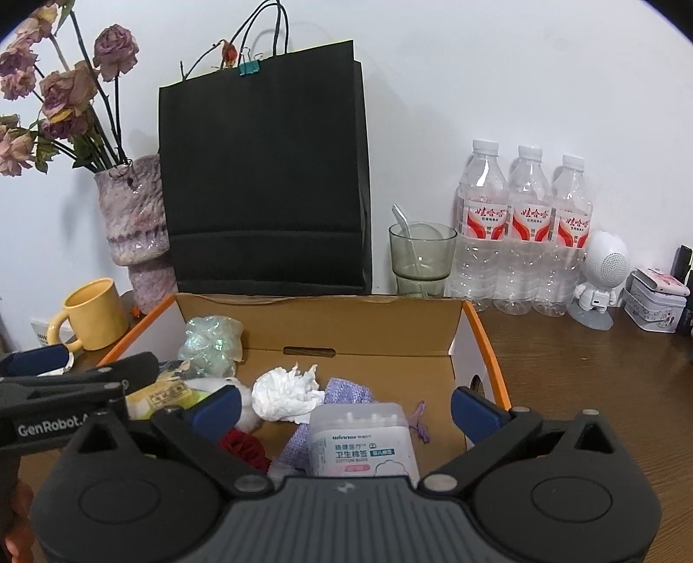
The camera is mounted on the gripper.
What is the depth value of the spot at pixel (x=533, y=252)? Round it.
0.36 m.
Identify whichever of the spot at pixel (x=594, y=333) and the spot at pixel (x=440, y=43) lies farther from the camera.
The spot at pixel (x=594, y=333).
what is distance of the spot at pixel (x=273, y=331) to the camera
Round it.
0.35 m.
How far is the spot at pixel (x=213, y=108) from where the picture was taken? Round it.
0.29 m.
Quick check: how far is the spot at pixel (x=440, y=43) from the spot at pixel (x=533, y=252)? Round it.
0.30 m.
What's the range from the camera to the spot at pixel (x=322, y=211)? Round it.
0.32 m.
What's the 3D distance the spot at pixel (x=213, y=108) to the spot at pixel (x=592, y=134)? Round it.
0.50 m.
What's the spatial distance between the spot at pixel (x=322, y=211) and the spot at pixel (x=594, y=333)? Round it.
0.40 m.
